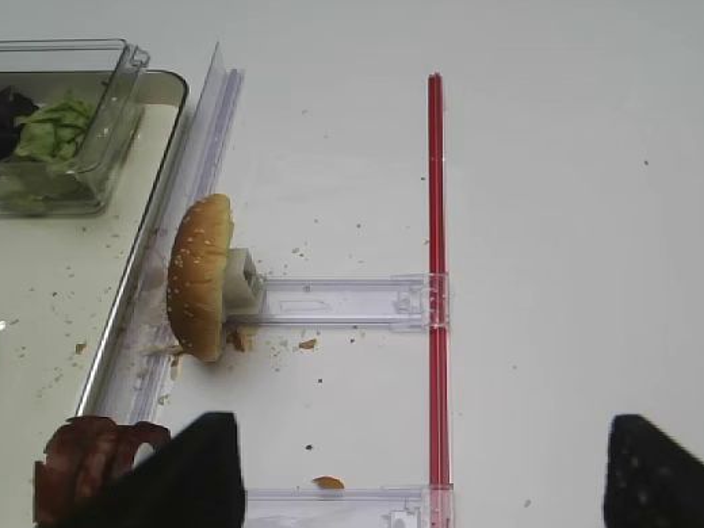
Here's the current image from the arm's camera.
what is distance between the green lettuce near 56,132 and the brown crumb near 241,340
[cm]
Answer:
They're about 22 centimetres apart.
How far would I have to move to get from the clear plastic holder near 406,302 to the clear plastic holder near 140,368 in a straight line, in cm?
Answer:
16 centimetres
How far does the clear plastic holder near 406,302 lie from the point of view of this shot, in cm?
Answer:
Looks like 41 centimetres.
